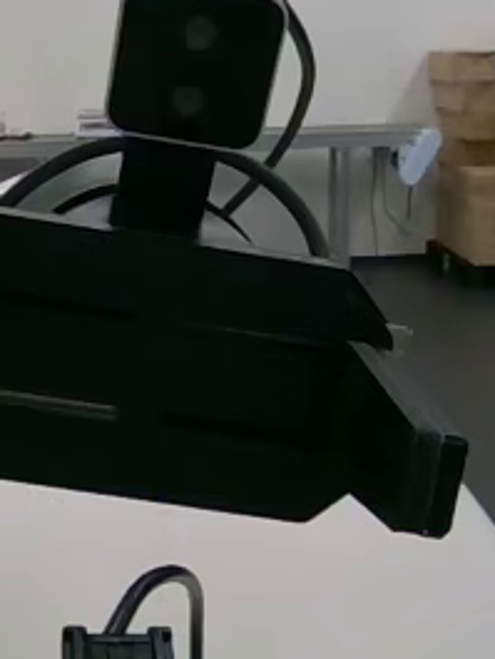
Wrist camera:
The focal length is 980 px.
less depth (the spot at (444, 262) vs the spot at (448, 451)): the spot at (448, 451)
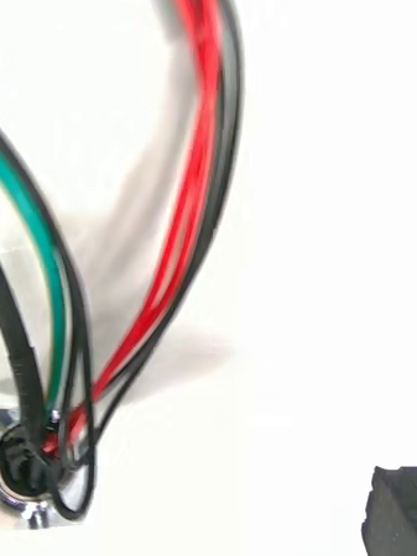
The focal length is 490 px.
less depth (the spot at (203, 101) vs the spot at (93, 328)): the spot at (203, 101)
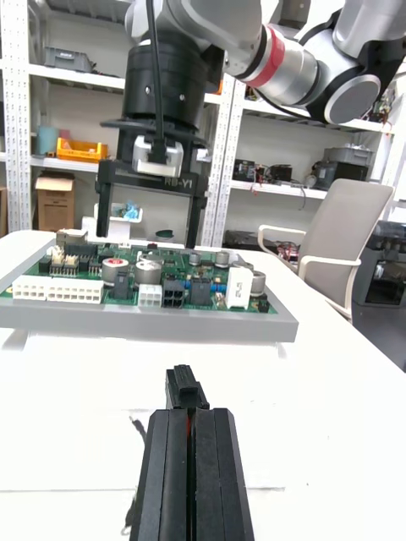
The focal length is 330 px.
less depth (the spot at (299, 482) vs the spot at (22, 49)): the spot at (299, 482)
